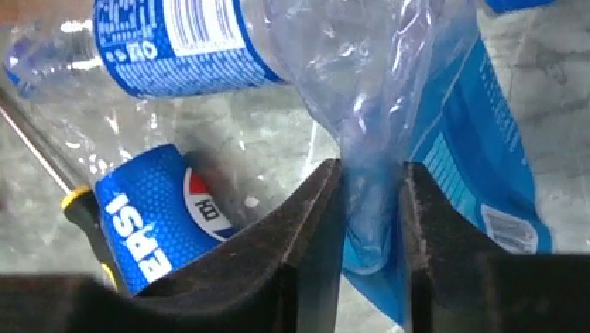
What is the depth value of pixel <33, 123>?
385 millimeters
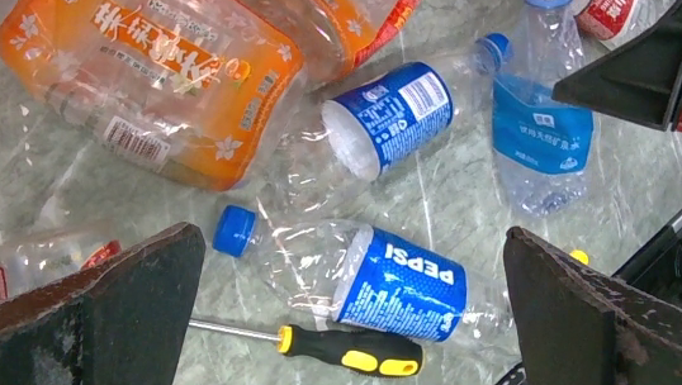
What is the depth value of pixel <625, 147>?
549 millimeters
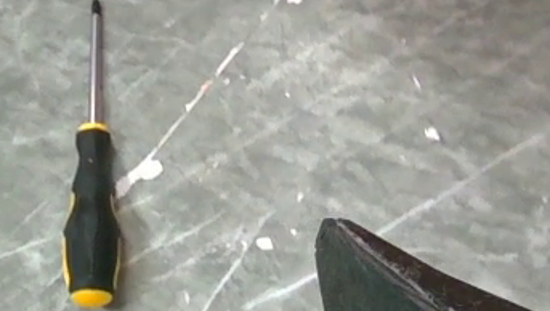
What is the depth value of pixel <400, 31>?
375 millimeters
